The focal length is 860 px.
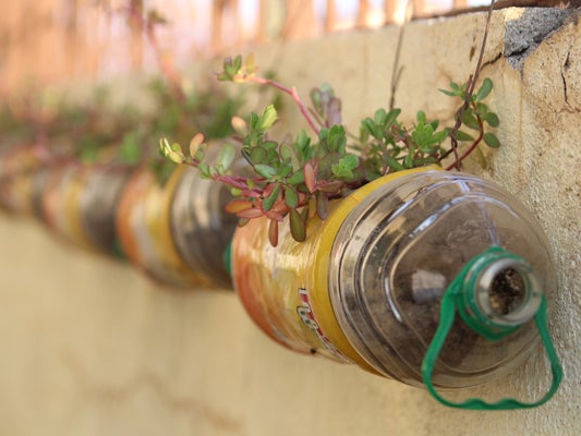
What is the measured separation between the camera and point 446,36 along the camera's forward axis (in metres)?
1.00

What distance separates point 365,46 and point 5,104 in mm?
1723

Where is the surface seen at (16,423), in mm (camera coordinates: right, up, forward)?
(-884, -664, 2795)

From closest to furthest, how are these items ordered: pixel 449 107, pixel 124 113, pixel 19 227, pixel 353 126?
1. pixel 449 107
2. pixel 353 126
3. pixel 124 113
4. pixel 19 227

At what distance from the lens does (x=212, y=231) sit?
121cm

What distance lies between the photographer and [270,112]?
2.86 feet

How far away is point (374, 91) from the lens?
3.78 feet

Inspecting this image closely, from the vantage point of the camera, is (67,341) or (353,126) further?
(67,341)

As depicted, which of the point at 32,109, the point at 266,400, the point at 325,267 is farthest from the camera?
the point at 32,109

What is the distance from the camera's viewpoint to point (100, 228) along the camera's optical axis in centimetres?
163

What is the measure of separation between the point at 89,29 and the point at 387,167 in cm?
184

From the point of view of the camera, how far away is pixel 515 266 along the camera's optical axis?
0.65m

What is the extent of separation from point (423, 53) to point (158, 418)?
106cm

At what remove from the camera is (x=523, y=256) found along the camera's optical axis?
0.70m

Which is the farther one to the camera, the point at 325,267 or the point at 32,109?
the point at 32,109

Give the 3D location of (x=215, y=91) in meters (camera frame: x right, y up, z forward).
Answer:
(-0.13, 0.21, 1.46)

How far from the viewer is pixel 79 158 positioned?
1.86 meters

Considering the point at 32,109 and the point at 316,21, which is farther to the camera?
the point at 32,109

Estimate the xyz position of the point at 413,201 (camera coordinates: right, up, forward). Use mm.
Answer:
(104, 14, 729)

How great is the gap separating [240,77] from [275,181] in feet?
0.75

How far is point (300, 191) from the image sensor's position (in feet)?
2.83

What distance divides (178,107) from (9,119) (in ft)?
3.92

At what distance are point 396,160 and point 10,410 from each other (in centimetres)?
236
